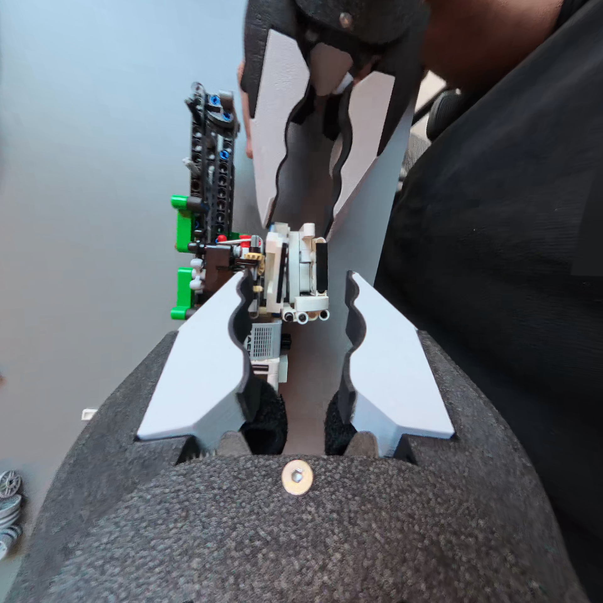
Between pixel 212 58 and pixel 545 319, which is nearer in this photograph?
pixel 545 319

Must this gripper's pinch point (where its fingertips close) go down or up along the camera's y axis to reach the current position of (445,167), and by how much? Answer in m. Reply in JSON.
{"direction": "up", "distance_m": 0.114}

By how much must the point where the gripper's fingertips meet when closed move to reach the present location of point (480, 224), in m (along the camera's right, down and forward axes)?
(0.134, -0.044, 0.038)

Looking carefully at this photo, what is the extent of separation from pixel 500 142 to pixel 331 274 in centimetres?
16.8

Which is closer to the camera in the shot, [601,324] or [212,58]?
[601,324]

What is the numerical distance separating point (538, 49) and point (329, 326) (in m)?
0.287

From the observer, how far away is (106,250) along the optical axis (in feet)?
0.667

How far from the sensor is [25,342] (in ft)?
0.630

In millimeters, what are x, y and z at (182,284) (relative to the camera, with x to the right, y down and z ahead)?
(-71, -10, 151)

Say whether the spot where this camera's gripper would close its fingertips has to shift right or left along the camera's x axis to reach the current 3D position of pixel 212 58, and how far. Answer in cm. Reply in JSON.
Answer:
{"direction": "left", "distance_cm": 7.6}

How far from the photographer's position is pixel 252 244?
160mm

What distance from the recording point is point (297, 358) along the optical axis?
25.5cm

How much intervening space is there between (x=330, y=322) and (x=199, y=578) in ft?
0.755

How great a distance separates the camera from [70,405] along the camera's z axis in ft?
0.664

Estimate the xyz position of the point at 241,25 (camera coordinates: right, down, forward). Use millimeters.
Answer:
(-52, -241, 221)

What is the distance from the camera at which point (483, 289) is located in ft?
0.592

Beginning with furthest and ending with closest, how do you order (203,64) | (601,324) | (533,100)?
(203,64) > (533,100) > (601,324)

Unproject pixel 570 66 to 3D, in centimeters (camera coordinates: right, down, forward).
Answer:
(18.3, -16.0, 17.2)

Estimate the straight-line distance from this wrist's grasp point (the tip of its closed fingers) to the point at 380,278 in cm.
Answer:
17.5

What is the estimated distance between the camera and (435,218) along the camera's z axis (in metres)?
0.233

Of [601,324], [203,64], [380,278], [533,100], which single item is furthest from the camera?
[380,278]

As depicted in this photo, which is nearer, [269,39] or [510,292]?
[269,39]

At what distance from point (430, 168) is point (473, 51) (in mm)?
113

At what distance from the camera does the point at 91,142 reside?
0.644 ft

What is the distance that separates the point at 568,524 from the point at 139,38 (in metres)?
0.434

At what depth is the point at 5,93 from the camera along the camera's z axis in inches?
7.09

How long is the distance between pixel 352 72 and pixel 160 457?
220 mm
